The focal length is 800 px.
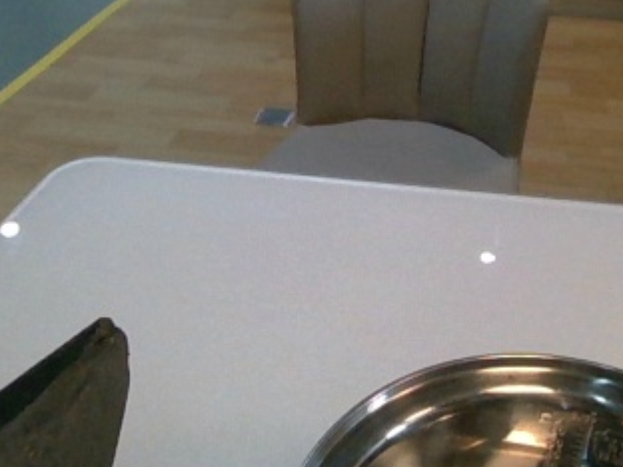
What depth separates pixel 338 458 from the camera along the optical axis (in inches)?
14.35

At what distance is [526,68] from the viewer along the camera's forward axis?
1345 mm

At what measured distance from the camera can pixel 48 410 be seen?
0.084m

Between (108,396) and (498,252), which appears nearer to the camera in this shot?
(108,396)

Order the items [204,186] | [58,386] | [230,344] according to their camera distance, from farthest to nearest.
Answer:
[204,186]
[230,344]
[58,386]

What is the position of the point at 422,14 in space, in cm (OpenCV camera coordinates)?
(21.1, -41.6, 148.4)

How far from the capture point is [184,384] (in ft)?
1.972

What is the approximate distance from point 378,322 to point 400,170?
0.800m

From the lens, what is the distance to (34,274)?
27.96 inches

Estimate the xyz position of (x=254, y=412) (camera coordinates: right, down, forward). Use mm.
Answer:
(-39, 125, 574)

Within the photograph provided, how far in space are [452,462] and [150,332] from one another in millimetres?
319

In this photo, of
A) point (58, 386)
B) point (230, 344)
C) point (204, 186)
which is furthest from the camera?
point (204, 186)

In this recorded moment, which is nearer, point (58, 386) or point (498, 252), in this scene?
point (58, 386)

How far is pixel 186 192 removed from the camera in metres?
0.815

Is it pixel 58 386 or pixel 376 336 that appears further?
pixel 376 336

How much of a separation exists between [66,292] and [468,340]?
33.5cm

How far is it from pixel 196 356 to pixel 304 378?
87 millimetres

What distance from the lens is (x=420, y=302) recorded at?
66.9 centimetres

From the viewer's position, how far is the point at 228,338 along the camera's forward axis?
0.641 metres

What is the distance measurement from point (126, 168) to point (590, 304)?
487 mm

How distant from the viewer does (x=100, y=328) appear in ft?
0.327

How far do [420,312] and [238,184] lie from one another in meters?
0.259

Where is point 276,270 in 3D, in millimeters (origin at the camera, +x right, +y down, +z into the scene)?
(-29, 32, 709)
